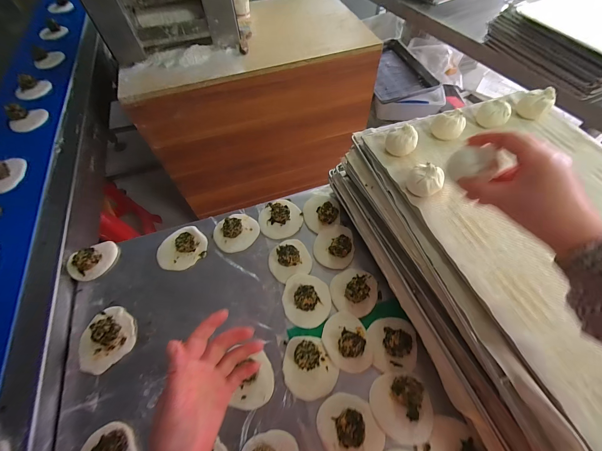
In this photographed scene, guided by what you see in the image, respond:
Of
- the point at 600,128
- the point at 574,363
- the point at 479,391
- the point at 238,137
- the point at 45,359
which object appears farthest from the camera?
the point at 238,137

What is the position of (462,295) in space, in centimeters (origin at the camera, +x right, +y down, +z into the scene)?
(21.8, 9.4, 35.5)

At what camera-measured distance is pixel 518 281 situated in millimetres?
352

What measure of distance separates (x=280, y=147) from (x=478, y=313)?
1.093m

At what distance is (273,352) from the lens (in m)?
0.454

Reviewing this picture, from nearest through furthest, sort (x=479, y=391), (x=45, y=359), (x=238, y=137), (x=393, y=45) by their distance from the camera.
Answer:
(x=479, y=391) → (x=45, y=359) → (x=238, y=137) → (x=393, y=45)

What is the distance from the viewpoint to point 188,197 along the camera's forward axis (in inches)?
47.05

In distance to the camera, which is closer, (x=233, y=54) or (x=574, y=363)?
(x=574, y=363)

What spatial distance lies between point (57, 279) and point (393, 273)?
633 mm

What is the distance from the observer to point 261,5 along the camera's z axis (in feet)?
3.479

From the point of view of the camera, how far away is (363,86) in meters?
1.005

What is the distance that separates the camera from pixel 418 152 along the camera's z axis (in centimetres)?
47.7

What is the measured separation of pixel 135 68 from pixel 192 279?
0.813 meters

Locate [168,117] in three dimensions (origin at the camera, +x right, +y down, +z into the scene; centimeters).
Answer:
(-44.1, -35.8, 87.4)

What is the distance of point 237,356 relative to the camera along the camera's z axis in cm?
30.7

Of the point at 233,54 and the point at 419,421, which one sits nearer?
the point at 419,421

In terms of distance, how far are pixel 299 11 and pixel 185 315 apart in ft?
3.892

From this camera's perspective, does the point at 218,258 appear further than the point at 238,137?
No

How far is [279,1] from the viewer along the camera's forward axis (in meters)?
1.114

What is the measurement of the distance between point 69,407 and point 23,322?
16.8cm

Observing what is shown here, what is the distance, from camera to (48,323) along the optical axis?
1.508 feet

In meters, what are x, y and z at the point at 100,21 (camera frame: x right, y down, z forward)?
(-0.583, -0.594, 0.765)

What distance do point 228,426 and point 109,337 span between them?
252 millimetres
